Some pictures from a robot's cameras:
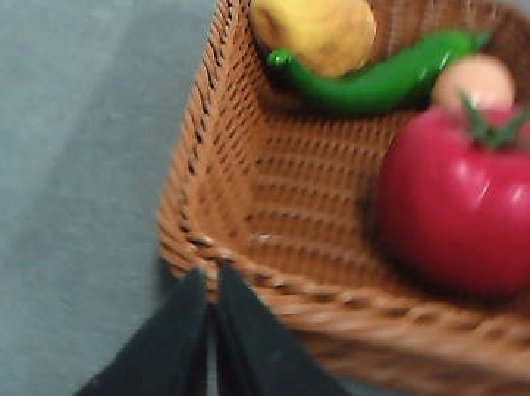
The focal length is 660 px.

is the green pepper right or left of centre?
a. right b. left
a
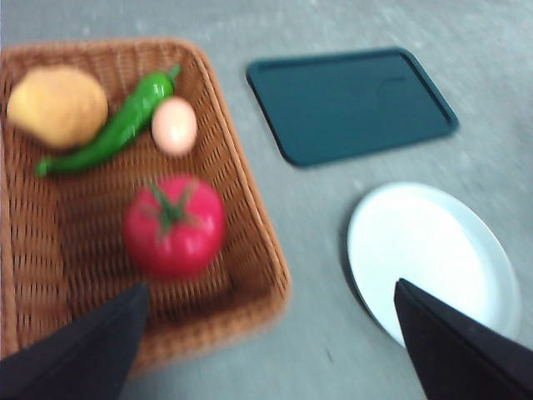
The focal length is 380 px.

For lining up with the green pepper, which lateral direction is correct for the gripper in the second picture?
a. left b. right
a
